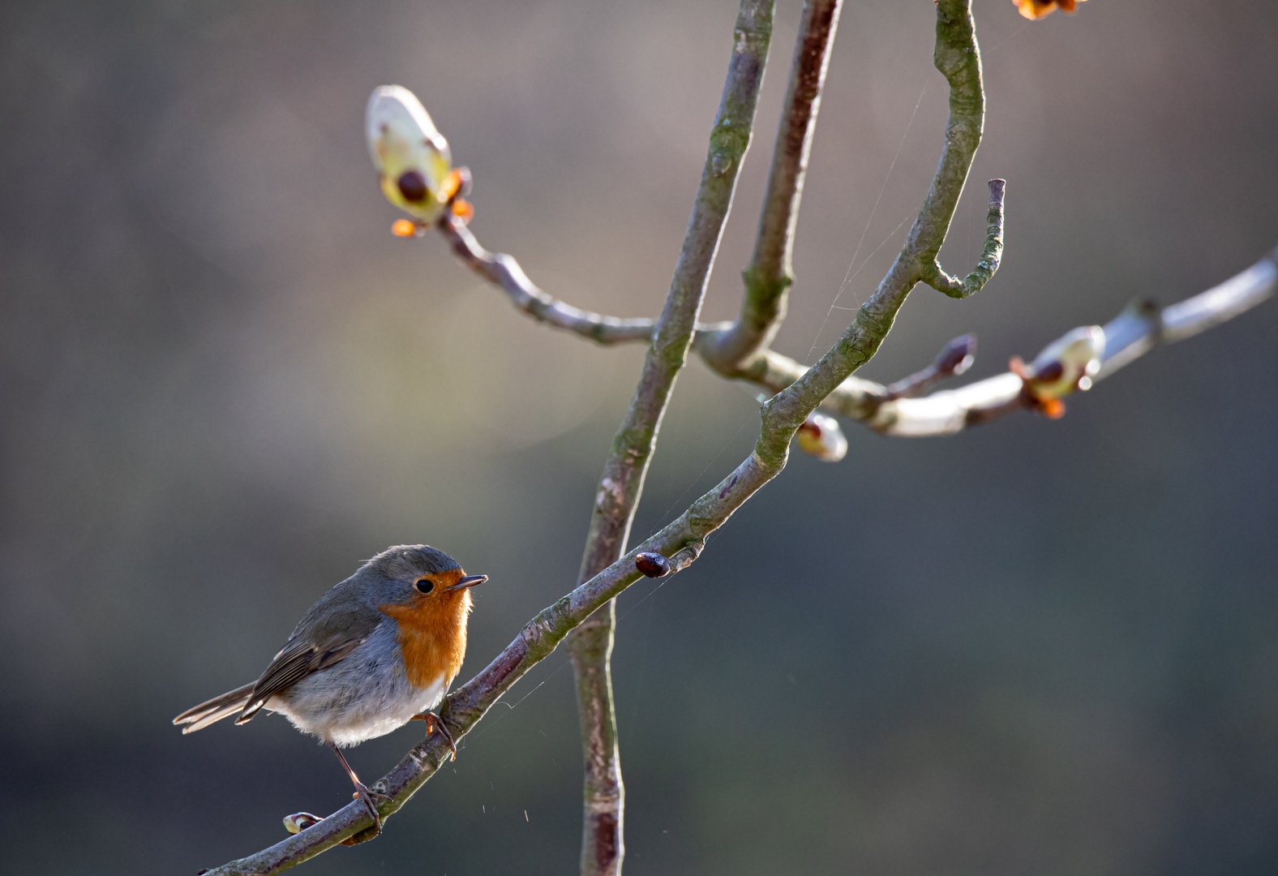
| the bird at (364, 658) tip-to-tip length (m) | 0.13 |
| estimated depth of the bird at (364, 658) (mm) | 570 |
